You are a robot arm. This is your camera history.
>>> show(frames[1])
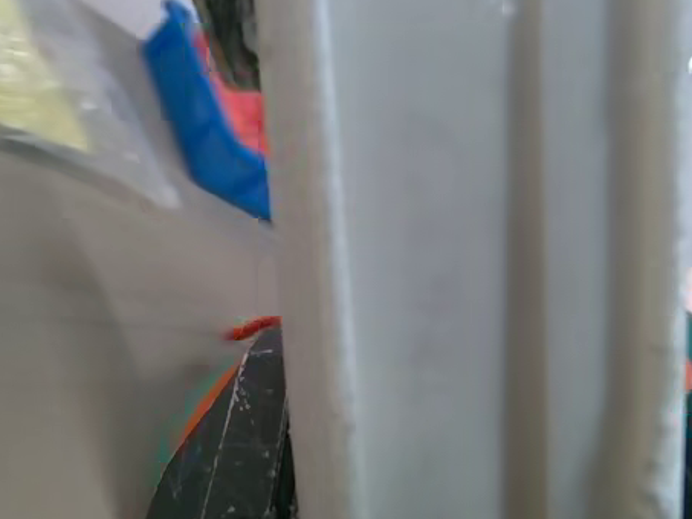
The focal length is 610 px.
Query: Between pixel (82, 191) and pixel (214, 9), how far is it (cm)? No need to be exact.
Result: 41 cm.
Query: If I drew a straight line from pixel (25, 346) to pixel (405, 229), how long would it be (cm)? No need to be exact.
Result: 29 cm.
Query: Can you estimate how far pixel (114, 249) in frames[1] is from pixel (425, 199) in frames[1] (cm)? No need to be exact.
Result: 40 cm.
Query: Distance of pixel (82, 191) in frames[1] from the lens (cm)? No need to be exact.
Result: 43 cm.
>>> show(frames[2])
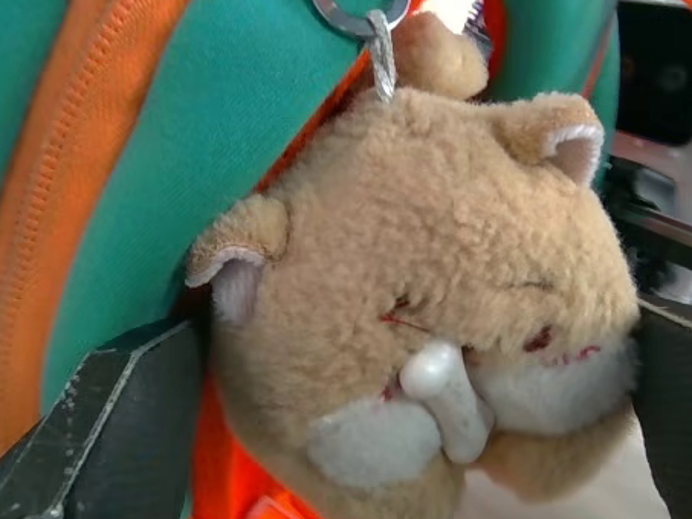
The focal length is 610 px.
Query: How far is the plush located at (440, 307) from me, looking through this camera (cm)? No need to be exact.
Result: 9 cm.
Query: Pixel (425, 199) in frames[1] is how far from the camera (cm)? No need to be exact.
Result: 6 cm.
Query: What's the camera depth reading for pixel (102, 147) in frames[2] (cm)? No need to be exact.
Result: 8 cm.
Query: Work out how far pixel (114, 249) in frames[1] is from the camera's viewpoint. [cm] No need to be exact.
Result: 42 cm.
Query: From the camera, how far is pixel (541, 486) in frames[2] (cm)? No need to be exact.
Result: 10 cm.
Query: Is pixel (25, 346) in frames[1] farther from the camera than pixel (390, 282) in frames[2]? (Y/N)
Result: Y.
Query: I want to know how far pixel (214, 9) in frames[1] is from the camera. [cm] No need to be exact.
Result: 7 cm.
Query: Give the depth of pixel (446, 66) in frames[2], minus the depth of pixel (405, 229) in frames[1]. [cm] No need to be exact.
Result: 4 cm.
